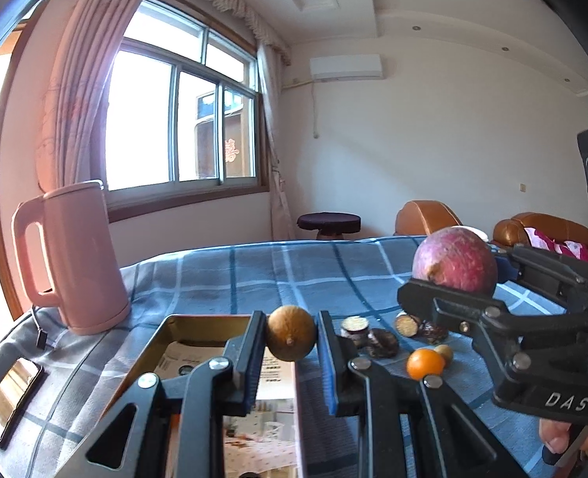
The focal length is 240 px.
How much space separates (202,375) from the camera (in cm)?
6.6

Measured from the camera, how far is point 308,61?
227.2 centimetres

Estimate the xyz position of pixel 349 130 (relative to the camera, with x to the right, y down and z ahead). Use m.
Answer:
(0.600, -1.178, 2.355)

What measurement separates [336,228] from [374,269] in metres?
1.702

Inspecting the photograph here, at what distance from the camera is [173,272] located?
1.338 ft

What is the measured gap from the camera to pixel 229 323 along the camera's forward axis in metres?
0.255

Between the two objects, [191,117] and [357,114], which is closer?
[191,117]

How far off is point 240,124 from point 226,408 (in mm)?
2434

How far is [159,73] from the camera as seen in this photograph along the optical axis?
3.579 ft

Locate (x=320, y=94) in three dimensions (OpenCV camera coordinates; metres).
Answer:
(0.305, -1.634, 2.344)

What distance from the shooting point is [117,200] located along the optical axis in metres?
0.968

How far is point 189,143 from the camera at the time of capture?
150.4 cm

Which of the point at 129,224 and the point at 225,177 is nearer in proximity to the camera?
the point at 129,224

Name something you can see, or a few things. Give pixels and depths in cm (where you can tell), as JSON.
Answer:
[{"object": "gold metal tray", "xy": [171, 326], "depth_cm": 24.7}, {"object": "phone", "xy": [11, 395]}, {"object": "pink kettle", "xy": [75, 256]}, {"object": "dark stool", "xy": [329, 222], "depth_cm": 212.8}, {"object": "small round brown fruit", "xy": [291, 333], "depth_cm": 10.1}, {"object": "small orange fruit", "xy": [425, 364], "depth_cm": 18.6}]

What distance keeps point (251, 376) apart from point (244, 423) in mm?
138

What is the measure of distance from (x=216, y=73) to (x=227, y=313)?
196.6cm

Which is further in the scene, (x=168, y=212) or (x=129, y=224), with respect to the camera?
(x=168, y=212)

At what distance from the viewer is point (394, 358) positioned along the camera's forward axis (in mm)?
231
